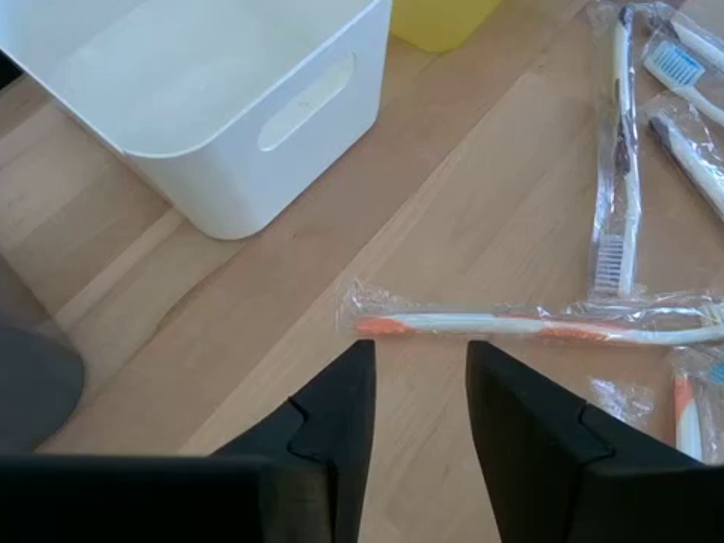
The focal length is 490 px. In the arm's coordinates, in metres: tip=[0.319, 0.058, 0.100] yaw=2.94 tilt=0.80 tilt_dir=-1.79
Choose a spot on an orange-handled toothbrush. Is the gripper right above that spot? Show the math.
Orange-handled toothbrush: pixel (549, 323)
Going straight down, the gripper lands at: (397, 431)
Gap right in the picture ≈ 0.067 m
Gap up in the picture ≈ 0.044 m
Picture right, in the arm's axes = (cos(yaw), sin(yaw)) = (cos(2.94), sin(2.94)) = (-0.980, 0.200)
Picture up, in the arm's axes = (-sin(yaw), cos(yaw)) = (-0.200, -0.980)
Move = gap right × picture right + gap up × picture up = 0.067 × (-0.980, 0.200) + 0.044 × (-0.200, -0.980) = (-0.074, -0.030) m
New position = tip + move = (0.319, 0.058) + (-0.074, -0.030) = (0.245, 0.028) m
Length of the move = √((-0.074)² + (-0.030)²) = 0.080 m
Lined up (within 0.02 m)? 0.080 ≥ 0.02, so no
